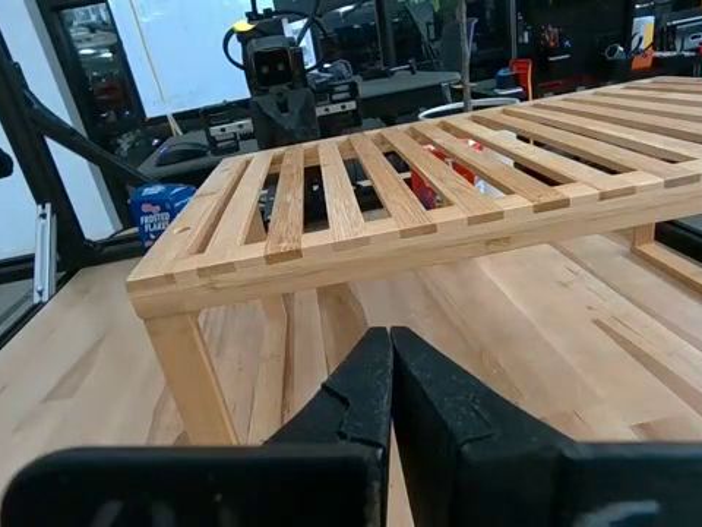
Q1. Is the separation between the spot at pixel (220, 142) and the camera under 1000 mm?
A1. yes

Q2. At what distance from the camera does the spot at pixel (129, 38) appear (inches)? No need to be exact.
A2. Depth: 112 in.

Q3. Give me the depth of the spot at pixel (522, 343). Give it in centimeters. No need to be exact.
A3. Depth: 38 cm.

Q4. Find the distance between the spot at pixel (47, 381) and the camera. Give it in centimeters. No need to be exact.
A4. Somewhere near 44 cm.

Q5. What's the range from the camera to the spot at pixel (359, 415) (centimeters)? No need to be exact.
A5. It's 7 cm away.

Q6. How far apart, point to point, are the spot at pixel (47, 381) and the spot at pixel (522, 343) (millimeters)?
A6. It comes to 430 mm.

